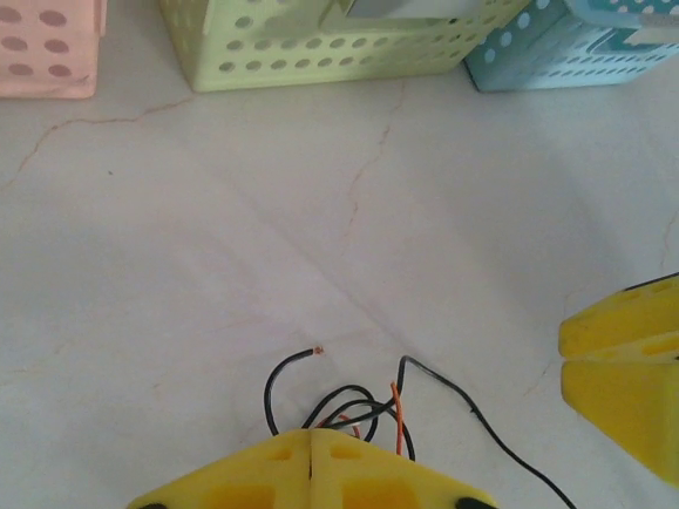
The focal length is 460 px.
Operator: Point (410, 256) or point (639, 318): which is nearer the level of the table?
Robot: It's point (410, 256).
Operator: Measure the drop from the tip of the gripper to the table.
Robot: The tips are 0.119 metres up.
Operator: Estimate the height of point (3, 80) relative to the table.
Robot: Its height is 0.018 metres.
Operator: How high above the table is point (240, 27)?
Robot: It's 0.053 metres up.
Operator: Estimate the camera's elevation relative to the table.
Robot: The camera is at 0.211 metres.
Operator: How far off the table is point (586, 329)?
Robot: Its height is 0.085 metres.
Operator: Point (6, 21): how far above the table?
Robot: It's 0.055 metres up.
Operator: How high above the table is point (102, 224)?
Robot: It's 0.000 metres up.
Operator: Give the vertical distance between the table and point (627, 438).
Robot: It's 0.119 metres up.
